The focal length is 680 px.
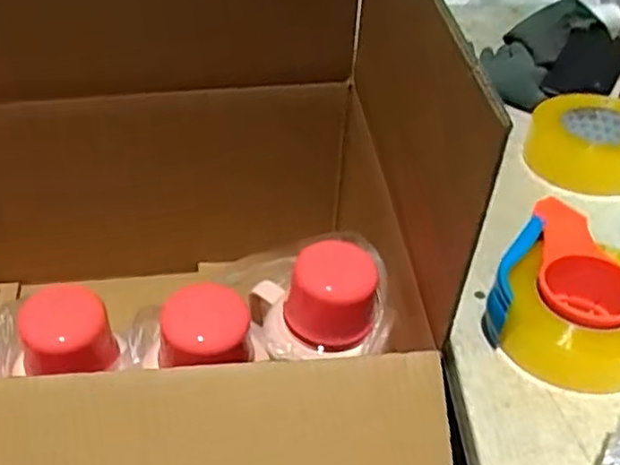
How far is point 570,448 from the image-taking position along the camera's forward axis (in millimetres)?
522

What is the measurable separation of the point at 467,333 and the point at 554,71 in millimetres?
465

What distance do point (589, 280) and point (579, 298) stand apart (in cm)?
1.7

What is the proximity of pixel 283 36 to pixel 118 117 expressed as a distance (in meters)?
0.398

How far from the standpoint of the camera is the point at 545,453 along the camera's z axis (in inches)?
20.31

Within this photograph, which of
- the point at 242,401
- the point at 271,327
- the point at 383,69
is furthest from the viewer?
the point at 383,69

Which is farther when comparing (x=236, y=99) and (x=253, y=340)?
(x=236, y=99)

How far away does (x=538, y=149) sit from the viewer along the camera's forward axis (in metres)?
0.796

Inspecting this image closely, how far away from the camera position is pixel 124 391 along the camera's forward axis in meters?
0.491

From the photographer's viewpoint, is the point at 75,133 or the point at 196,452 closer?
the point at 196,452

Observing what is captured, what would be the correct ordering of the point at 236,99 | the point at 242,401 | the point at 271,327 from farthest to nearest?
1. the point at 236,99
2. the point at 271,327
3. the point at 242,401

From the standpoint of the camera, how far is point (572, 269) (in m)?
0.591

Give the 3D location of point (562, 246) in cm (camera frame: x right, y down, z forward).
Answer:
(21.3, 1.4, 61.0)

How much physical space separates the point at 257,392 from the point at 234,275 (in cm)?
24.8

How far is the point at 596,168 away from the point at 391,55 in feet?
0.931

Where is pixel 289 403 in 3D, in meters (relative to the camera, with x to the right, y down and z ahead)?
(-0.015, 0.123, 0.481)

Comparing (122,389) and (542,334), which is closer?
(122,389)

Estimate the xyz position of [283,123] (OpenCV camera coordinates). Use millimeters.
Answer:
(-34, -131, 832)

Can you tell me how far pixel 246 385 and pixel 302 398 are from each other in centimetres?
4.1

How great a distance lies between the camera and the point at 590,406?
1.812 ft

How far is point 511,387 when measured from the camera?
561mm

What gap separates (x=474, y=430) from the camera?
52.8cm

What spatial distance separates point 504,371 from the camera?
1.883 feet
